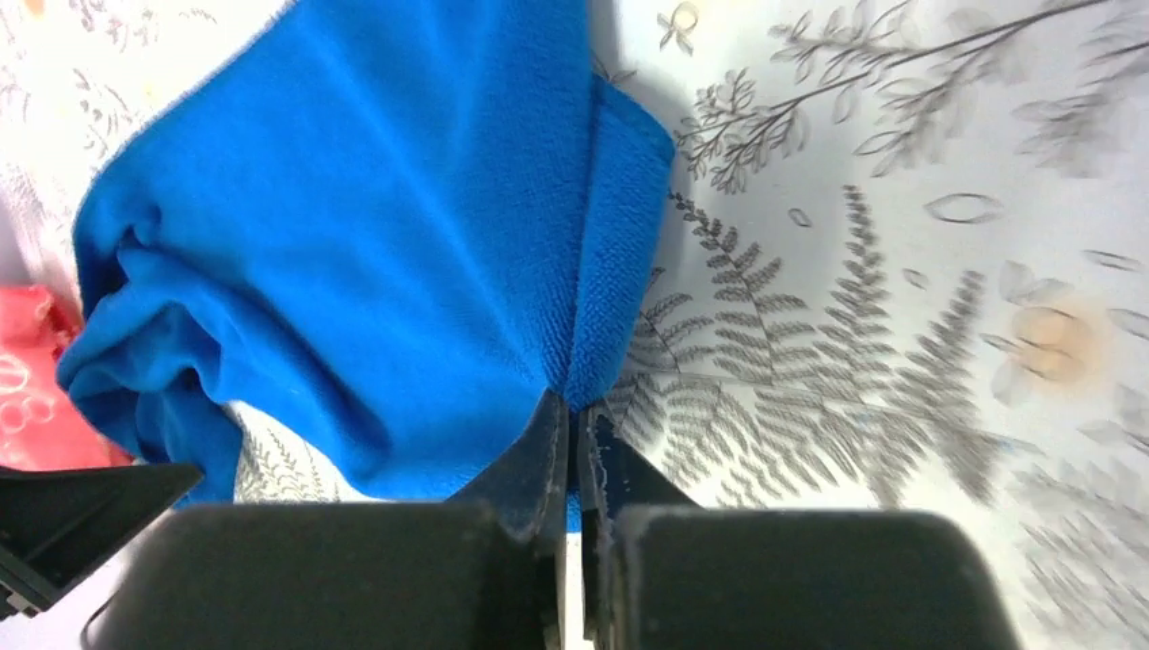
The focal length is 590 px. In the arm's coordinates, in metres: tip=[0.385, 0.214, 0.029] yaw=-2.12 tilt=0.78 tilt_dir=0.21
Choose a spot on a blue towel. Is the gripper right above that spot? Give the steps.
Blue towel: at (369, 229)
Going straight down, the gripper lands at: (624, 369)
Offset right in the picture ≈ -0.105 m
Offset up in the picture ≈ 0.030 m
Picture right, in the arm's axes = (cos(yaw), sin(yaw)) = (cos(-2.12), sin(-2.12)) = (-0.522, -0.853)
Picture up, in the arm's axes = (-sin(yaw), cos(yaw)) = (0.853, -0.522)
Move = offset right · picture right + offset up · picture up = -0.105 · (-0.522, -0.853) + 0.030 · (0.853, -0.522) = (0.080, 0.074) m
Goal = tip + move = (0.385, 0.214) + (0.080, 0.074) = (0.465, 0.288) m
Length of the move = √(0.080² + 0.074²) = 0.109 m
Lined up (within 0.02 m)? 0.109 ≥ 0.02, so no
